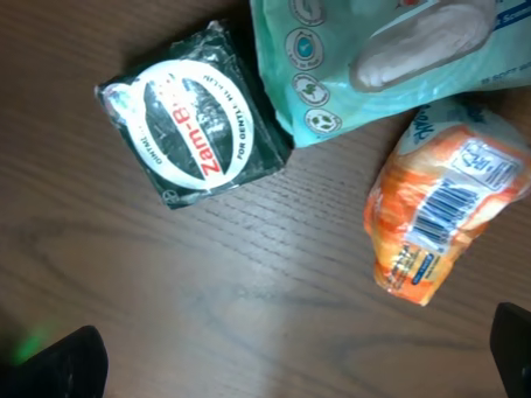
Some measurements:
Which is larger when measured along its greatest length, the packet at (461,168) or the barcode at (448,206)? packet
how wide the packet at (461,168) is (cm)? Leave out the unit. 4.2
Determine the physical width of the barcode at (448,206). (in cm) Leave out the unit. 1.4
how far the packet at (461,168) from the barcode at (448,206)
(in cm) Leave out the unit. 1.4
